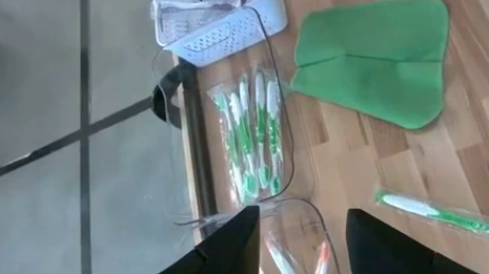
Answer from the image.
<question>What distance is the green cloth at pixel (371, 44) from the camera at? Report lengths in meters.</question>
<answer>0.441 m</answer>
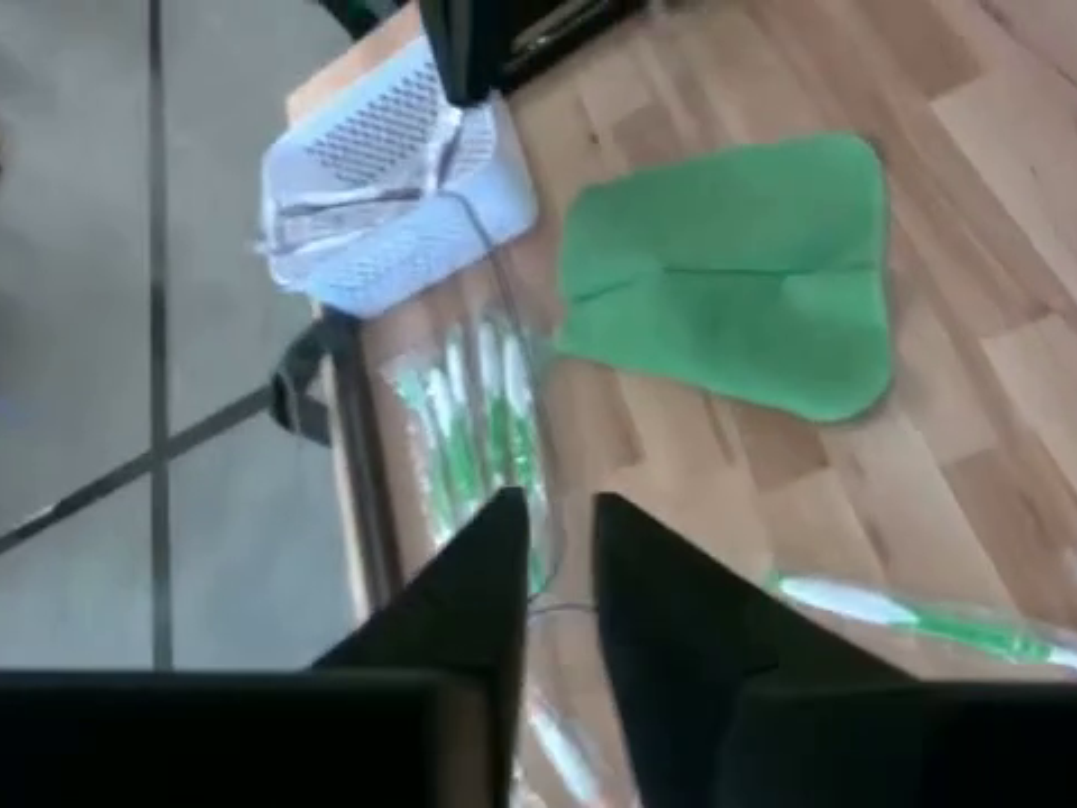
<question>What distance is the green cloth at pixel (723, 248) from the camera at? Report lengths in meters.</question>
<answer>0.432 m</answer>
